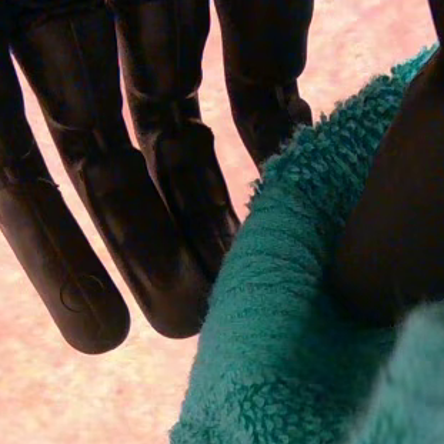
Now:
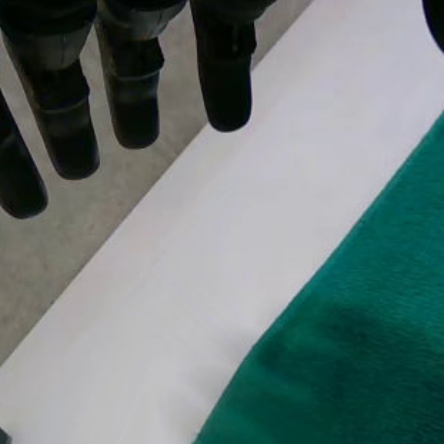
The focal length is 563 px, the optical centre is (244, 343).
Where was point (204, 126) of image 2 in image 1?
hidden
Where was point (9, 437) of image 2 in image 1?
out of view
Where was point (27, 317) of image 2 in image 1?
out of view
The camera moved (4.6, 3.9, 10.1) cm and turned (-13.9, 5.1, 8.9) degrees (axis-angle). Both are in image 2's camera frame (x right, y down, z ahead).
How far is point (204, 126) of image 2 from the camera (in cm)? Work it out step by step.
In image 1: hidden, so can't triangulate
Estimated depth ≈ 67.8 cm
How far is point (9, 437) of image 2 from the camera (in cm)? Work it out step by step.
In image 1: out of view, so can't triangulate
Estimated depth ≈ 45.7 cm
